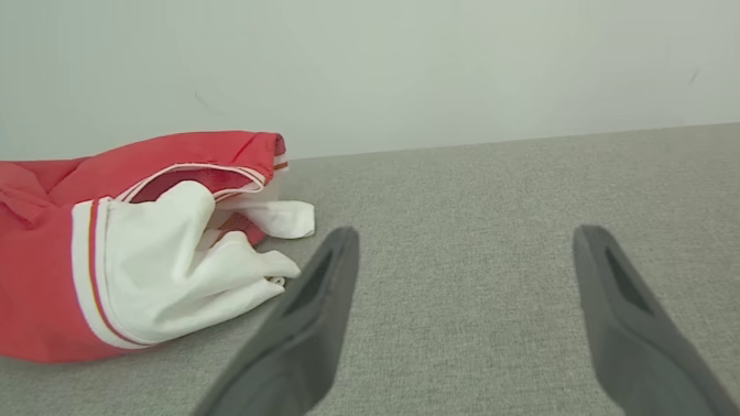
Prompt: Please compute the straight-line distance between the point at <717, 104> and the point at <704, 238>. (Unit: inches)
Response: 16.3 inches

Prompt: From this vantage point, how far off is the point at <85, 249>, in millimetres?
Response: 307 millimetres

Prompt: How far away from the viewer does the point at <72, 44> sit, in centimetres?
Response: 69.4 centimetres

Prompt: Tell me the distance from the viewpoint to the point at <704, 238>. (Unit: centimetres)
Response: 29.0 centimetres

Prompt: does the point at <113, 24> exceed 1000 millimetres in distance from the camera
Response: Nope

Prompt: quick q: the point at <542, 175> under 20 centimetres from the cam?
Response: Nope

